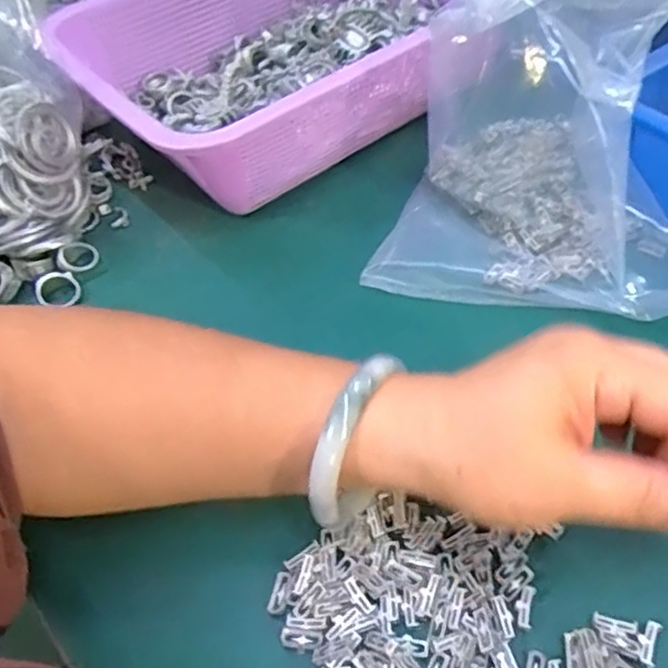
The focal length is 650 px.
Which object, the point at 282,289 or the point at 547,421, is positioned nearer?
the point at 547,421

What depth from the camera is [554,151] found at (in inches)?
15.28

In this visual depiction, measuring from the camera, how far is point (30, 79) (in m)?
0.44

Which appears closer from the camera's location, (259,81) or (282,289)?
(282,289)

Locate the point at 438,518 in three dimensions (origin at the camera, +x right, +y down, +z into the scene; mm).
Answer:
(47, 81, 280)

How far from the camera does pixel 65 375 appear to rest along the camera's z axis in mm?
263

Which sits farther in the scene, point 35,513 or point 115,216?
point 115,216

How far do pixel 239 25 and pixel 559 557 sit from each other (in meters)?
0.47

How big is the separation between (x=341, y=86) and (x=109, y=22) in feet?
0.67

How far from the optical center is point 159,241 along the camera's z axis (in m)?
0.44

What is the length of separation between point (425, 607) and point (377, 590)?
0.067ft

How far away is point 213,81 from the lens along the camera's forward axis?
49.9cm

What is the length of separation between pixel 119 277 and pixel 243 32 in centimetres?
24.6

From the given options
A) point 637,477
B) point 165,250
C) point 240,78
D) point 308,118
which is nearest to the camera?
point 637,477

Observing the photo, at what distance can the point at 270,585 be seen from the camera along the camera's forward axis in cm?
27.7

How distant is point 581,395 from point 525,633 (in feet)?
0.35

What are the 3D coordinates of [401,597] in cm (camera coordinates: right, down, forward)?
(2.8, 10.7, 26.2)

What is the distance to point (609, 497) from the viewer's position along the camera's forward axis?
20.4 centimetres

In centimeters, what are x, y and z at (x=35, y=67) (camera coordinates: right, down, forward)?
(-18.2, -16.5, 42.7)

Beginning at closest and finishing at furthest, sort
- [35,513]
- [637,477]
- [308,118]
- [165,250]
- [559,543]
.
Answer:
[637,477] → [559,543] → [35,513] → [308,118] → [165,250]

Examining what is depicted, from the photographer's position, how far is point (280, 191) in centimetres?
43.6

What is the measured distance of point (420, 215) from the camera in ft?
1.33

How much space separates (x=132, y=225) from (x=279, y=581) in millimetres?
265
